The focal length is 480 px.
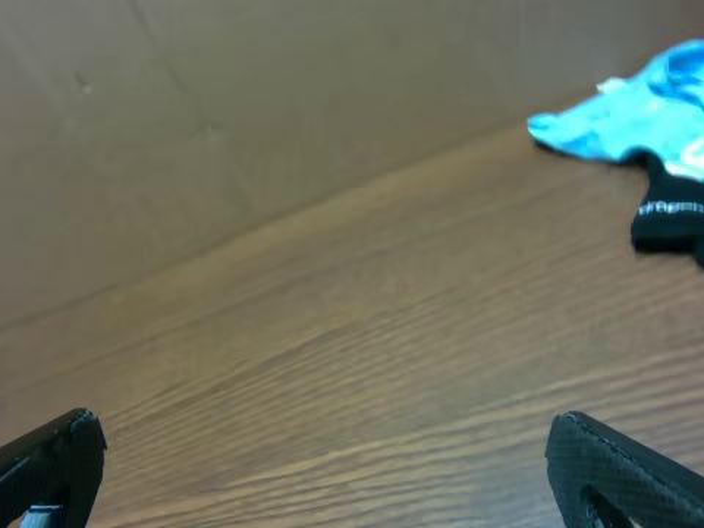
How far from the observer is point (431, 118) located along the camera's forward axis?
58.5 cm

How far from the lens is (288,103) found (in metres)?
0.558

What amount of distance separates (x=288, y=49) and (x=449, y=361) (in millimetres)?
387

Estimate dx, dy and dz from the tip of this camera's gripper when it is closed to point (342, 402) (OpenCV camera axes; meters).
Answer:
(-0.001, 0.066, 0.251)

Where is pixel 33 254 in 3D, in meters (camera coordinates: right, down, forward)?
(-0.444, -0.013, 0.633)

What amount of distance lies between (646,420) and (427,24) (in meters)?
0.446

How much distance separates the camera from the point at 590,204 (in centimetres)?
41.4

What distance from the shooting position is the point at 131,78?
52.4 cm

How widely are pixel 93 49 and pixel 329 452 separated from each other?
0.489 meters

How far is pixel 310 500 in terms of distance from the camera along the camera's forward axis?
293mm

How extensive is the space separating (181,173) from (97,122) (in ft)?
0.365

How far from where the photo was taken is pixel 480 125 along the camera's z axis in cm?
59.6

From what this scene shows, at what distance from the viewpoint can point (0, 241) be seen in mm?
618

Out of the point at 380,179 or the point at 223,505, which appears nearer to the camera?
the point at 223,505

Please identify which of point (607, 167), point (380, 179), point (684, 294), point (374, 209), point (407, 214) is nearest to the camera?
point (684, 294)

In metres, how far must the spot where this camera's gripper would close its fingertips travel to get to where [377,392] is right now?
0.254

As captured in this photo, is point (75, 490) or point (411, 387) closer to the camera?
point (75, 490)

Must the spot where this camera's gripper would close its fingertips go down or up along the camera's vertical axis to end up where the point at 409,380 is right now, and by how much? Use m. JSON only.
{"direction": "down", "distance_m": 0.048}

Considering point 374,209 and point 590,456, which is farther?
point 374,209

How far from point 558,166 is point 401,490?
0.350 meters

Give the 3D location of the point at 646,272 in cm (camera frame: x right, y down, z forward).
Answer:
(20.1, 0.5, 33.6)

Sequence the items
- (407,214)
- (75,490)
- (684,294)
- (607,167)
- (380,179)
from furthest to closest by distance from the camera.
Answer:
(380,179), (407,214), (607,167), (684,294), (75,490)

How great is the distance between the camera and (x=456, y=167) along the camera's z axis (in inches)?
21.98

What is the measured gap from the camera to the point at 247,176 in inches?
23.66

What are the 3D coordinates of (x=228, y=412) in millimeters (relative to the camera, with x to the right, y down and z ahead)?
(-101, 121, 381)

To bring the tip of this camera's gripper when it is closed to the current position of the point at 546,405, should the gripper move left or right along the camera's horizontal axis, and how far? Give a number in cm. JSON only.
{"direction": "right", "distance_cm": 12.0}

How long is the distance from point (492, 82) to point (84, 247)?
0.572 m
